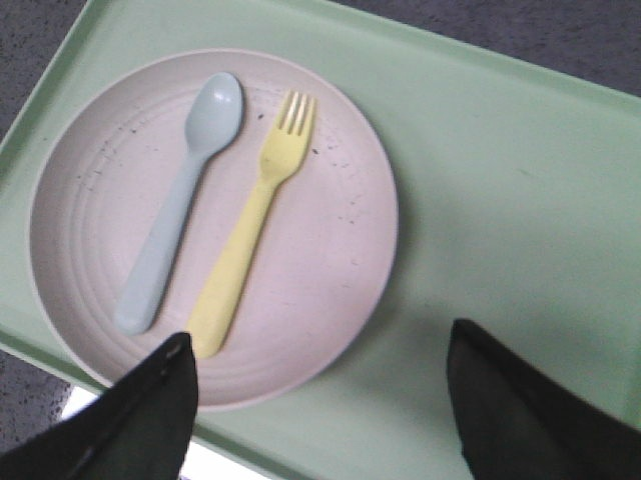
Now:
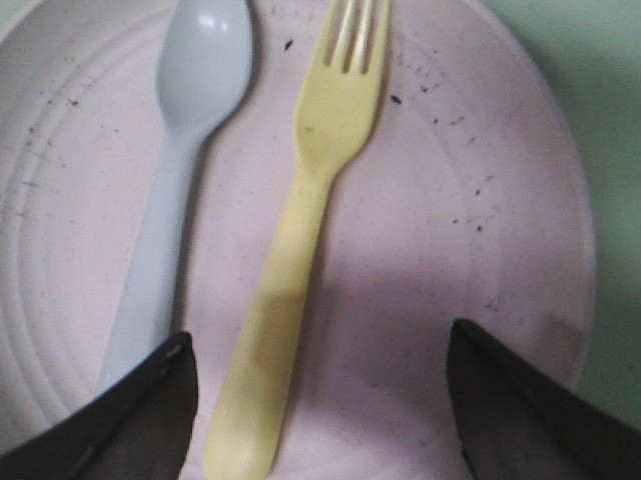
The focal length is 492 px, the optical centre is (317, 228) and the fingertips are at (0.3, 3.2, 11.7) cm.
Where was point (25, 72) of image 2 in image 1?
[110, 110]
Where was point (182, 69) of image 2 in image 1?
[201, 120]
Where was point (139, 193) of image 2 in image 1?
[164, 185]
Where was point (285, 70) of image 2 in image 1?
[257, 129]
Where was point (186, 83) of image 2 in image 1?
[202, 128]
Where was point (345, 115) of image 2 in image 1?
[286, 155]
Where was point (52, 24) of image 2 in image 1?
[131, 86]
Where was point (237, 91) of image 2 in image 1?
[230, 135]
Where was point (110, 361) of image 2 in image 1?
[131, 281]
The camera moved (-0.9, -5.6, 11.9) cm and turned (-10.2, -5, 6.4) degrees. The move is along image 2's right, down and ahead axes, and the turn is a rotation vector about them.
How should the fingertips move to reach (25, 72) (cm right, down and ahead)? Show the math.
Match in image 1: (110, 110)
Lens distortion: small
With the camera's turn undone = (110, 110) rotated by (10.2, 5, -6.4) degrees = (132, 41)
Parallax in x = 132 - 25 = 107 px
Pixels from centre = 132 - 317 = -185 px
Depth = (focal length * move right - pixels from centre * move ahead) / parallax = (492 * (-0.9) - (-185) * 11.9) / 107 = (-442.8 - (-2201.5)) / 107 = 1758.7 / 107 = 16.4 cm
Right of the camera ~ -9.6 cm
Down from the camera ~ -5.1 cm
Offset = (right, down, depth) - fingertips = (-9.6, -5.1, 16.4) - (0.3, 3.2, 11.7) = (-9.9, -8.3, 4.7) cm
Would closing now pinch that exact spot? no
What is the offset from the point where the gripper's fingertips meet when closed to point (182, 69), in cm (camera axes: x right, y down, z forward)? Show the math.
Match in image 1: (201, 120)
Lens distortion: small
With the camera's turn undone = (201, 120) rotated by (10.2, 5, -6.4) degrees = (224, 39)
Parallax in x = 224 - 182 = 42 px
Pixels from centre = 224 - 317 = -93 px
Depth = (focal length * move right - pixels from centre * move ahead) / parallax = (492 * (-0.9) - (-93) * 11.9) / 42 = (-442.8 - (-1106.7)) / 42 = 663.9 / 42 = 15.8 cm
Right of the camera = (x - centre x) * depth / focal length = (182 - 317) * 15.8 / 492 = -4.3 cm
Down from the camera = (y - centre y) * depth / focal length = (69 - 228) * 15.8 / 492 = -5.1 cm
Offset = (right, down, depth) - fingertips = (-4.3, -5.1, 15.8) - (0.3, 3.2, 11.7) = (-4.6, -8.3, 4.1) cm
Would closing now pinch that exact spot? no
